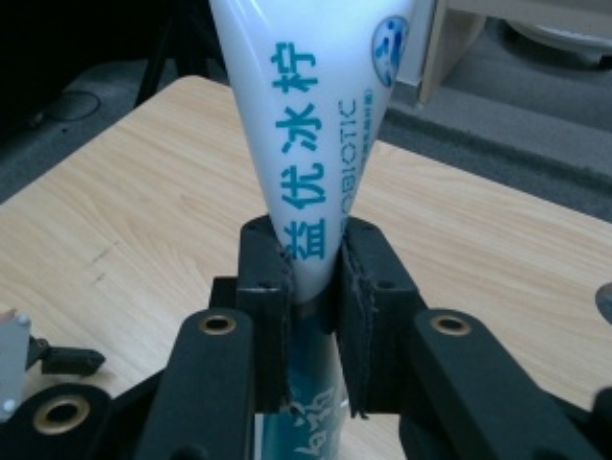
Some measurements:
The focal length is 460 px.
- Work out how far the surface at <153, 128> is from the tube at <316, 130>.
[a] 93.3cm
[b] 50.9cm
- b
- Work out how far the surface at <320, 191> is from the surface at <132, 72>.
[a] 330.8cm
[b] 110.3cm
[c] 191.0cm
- c
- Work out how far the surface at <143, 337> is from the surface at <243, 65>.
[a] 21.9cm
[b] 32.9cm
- b
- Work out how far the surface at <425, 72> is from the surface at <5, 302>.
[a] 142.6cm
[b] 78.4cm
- a
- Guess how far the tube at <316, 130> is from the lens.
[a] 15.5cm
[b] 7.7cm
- b
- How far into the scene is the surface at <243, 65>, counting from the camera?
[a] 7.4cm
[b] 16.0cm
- a
